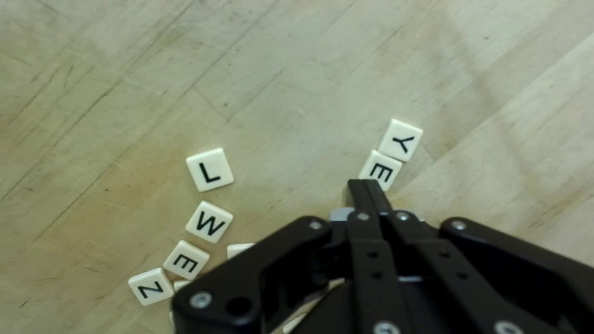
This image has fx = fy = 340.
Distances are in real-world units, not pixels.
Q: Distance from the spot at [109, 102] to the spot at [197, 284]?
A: 10.7 centimeters
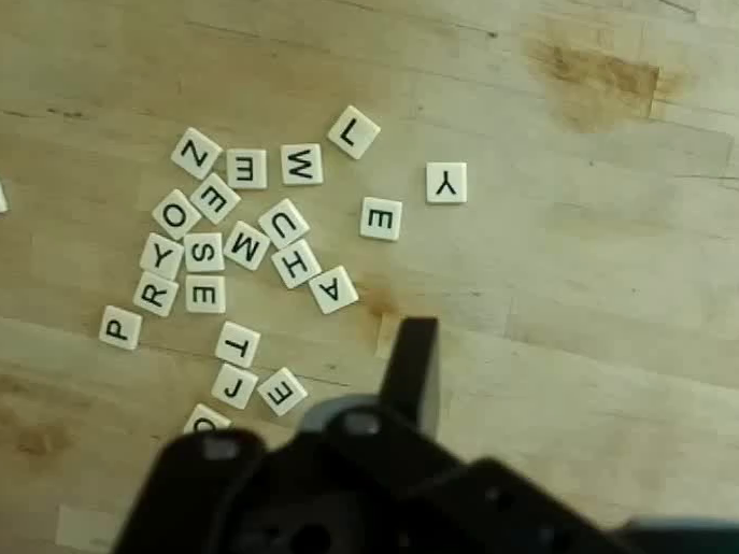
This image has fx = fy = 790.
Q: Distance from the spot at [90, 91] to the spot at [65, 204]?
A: 5.8 centimeters
